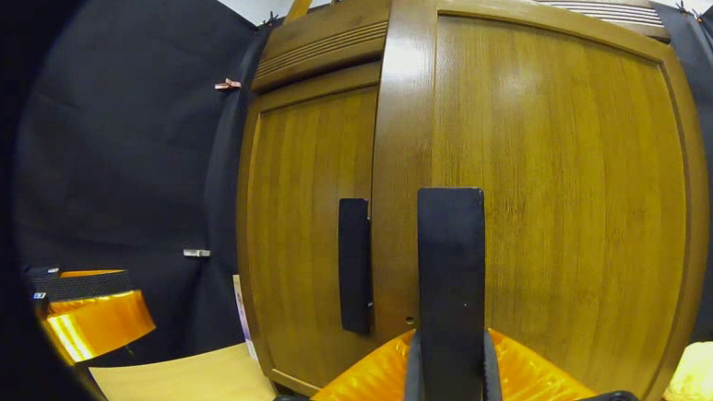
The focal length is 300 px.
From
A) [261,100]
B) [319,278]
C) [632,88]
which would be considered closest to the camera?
[632,88]

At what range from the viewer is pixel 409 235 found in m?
0.160

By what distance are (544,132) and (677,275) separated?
17.9cm

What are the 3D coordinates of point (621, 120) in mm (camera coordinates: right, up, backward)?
(178, 67, -137)

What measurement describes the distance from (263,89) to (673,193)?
513mm

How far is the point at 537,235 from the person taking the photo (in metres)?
0.149

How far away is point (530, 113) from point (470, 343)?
0.153 meters

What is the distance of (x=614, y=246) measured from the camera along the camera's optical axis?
0.137 m

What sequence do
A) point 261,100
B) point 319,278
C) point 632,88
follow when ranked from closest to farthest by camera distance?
point 632,88, point 319,278, point 261,100

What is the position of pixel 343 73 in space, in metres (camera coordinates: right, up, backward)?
(-0.025, 0.174, -0.336)

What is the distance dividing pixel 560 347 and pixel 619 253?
86 mm

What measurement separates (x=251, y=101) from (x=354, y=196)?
10.42 inches

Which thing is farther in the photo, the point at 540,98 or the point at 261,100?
the point at 261,100

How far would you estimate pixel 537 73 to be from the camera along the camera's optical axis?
0.496 feet

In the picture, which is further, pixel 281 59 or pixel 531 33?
pixel 281 59

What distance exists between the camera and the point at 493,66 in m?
0.158

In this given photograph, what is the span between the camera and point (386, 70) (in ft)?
0.540

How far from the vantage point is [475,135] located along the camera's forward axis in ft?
0.522

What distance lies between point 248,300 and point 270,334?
6.2cm

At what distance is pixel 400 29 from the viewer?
0.163 metres

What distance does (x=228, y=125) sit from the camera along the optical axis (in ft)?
3.341

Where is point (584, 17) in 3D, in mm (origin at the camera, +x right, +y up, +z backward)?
(164, 172, -140)
